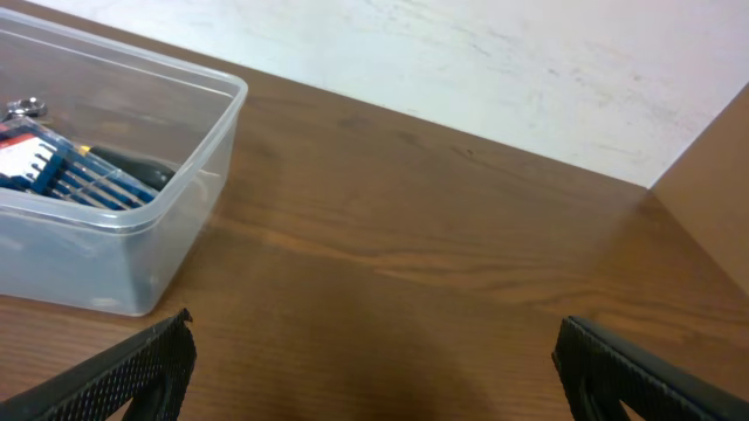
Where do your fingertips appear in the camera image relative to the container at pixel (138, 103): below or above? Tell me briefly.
In the camera image, the fingertips are below the container at pixel (138, 103).
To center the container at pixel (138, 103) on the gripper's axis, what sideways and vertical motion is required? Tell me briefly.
Roughly 19.9cm to the left and 2.0cm up.
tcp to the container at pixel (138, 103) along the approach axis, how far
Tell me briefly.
Approximately 25.4cm.
